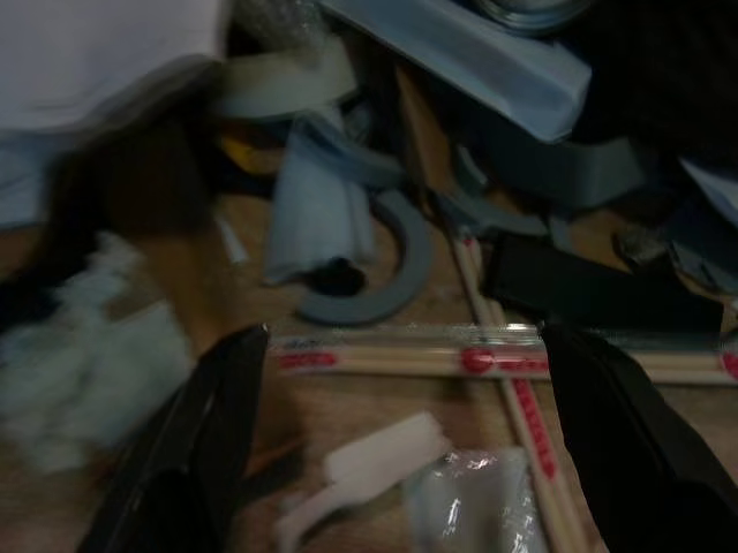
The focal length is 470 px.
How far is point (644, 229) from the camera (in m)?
0.197
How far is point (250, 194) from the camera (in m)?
0.182
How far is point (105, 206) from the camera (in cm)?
15.3
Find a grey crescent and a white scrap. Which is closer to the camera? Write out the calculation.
Grey crescent: at (415, 256), depth: about 16.4 cm
White scrap: at (369, 455), depth: about 13.4 cm
Compare the depths: 13.4 < 16.4
Answer: white scrap
